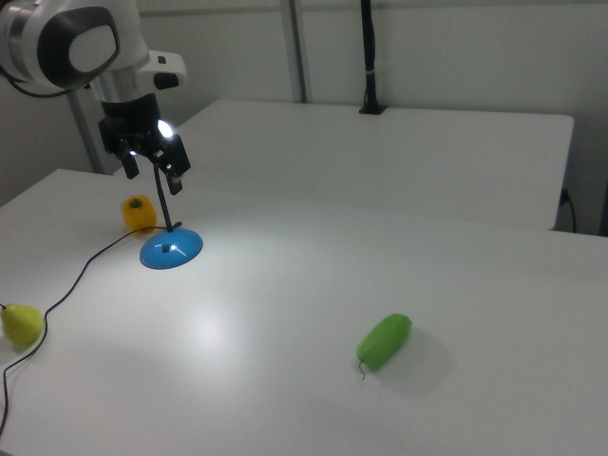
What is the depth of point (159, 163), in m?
0.853
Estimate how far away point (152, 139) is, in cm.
83.3
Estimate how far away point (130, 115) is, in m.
0.796
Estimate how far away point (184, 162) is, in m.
0.857
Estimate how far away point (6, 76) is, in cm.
69.4
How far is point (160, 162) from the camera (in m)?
0.854
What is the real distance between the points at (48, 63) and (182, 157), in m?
0.246
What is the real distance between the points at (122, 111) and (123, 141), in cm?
7.6
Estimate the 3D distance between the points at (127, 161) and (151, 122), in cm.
12.4
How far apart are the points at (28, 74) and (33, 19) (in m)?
0.062
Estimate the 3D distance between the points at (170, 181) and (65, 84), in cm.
24.2
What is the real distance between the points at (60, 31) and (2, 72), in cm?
10.7
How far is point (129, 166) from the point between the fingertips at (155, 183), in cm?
5.0
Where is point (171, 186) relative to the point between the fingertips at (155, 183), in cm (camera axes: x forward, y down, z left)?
-3.9, 0.7, -3.5
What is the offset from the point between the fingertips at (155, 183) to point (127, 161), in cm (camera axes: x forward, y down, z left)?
-0.5, -3.4, 4.2
